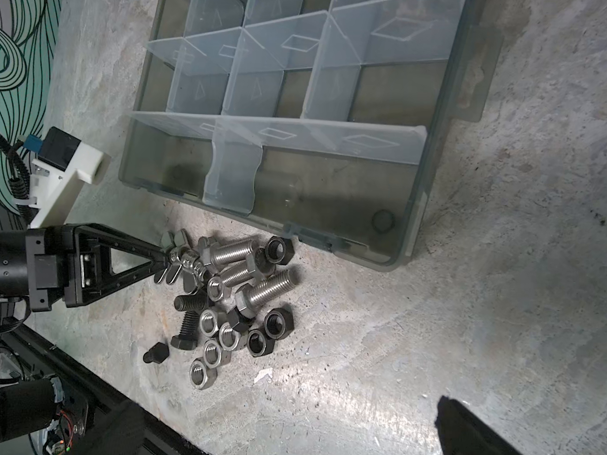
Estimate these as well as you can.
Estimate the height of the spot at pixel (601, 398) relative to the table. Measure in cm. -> 0.0
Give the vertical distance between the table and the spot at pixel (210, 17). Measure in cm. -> 4.0
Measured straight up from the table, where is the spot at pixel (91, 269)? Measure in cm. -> 7.8
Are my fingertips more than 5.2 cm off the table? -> yes
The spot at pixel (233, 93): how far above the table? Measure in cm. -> 5.3
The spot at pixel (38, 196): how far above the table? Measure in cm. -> 11.2
